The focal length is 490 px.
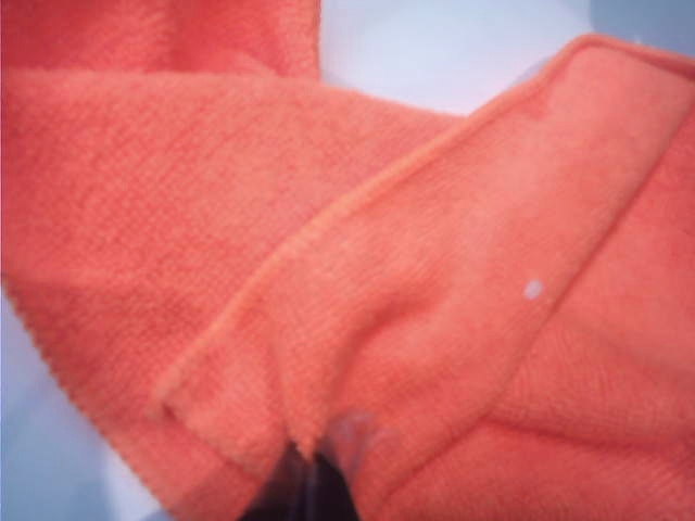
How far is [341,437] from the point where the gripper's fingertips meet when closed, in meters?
0.012

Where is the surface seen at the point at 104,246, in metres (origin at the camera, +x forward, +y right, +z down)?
(0.110, -0.056, -0.003)

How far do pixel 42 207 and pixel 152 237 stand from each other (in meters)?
0.023

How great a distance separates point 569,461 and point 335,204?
3.49 inches

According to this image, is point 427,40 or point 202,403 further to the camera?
point 427,40

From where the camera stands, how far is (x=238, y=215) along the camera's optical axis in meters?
0.117

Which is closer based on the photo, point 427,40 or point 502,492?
point 502,492

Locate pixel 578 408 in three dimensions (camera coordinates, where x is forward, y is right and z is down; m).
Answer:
(0.128, 0.057, 0.038)

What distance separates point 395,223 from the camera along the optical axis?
12.9 cm

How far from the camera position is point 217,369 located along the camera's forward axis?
109 mm

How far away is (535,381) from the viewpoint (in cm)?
12.9

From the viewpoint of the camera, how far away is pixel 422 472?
4.57 inches

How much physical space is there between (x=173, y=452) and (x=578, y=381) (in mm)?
102

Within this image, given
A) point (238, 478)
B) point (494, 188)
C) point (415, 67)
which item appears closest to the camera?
point (238, 478)

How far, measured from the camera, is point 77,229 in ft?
0.356

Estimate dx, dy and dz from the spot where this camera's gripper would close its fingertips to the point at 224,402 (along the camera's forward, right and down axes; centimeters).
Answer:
(1.0, -1.9, -0.8)

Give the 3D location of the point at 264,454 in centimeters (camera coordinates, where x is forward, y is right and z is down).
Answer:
(9.6, -1.8, 3.7)

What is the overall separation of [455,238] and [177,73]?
0.271ft

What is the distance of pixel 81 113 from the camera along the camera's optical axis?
0.355 ft

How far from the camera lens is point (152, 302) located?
11.1 centimetres

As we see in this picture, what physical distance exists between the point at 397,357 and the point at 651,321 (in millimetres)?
102

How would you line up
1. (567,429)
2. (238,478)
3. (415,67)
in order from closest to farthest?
(238,478) < (567,429) < (415,67)

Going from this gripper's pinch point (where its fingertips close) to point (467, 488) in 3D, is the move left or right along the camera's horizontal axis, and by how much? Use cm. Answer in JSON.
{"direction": "right", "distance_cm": 3.5}

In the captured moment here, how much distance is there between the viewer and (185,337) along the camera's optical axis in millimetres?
112

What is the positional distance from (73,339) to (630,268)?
0.170m
